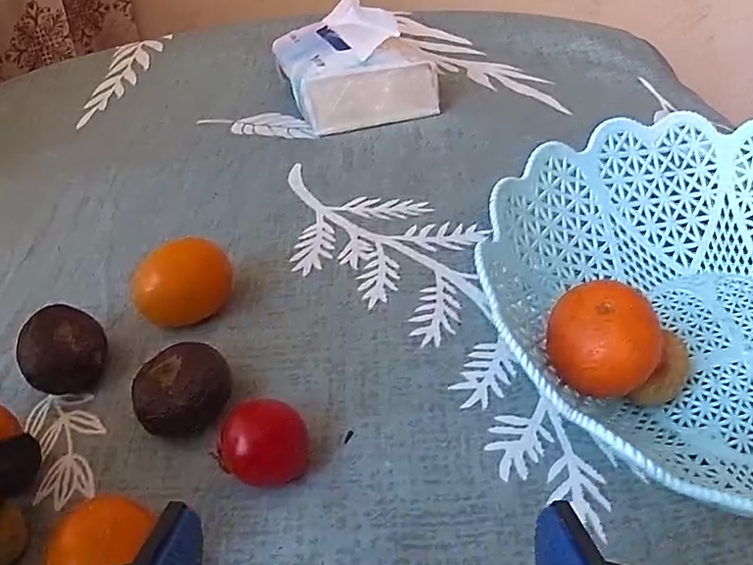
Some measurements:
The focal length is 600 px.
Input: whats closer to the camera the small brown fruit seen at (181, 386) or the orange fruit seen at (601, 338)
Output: The orange fruit.
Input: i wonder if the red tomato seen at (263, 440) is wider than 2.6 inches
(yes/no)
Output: No.
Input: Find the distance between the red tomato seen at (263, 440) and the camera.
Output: About 7.3 inches.
